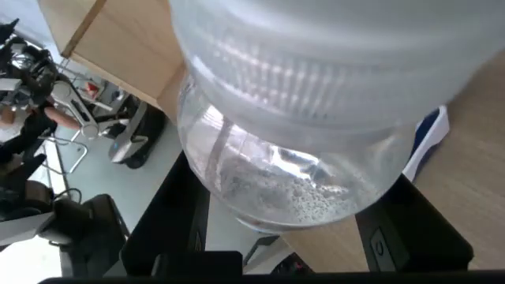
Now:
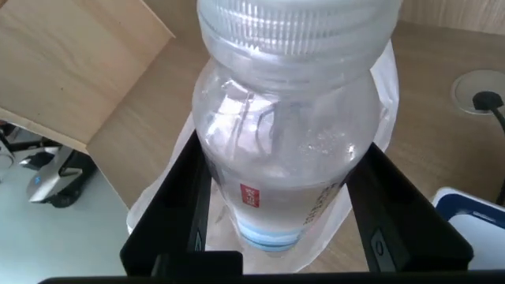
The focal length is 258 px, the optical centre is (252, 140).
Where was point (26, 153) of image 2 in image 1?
[106, 124]
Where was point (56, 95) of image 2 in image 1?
[136, 62]
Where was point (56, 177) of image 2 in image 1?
[129, 143]
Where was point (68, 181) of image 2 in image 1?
[137, 146]
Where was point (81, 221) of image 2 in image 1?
[149, 179]
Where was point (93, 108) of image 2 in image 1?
[159, 71]
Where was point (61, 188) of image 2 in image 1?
[133, 152]
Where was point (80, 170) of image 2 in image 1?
[146, 138]
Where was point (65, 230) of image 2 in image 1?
[137, 186]
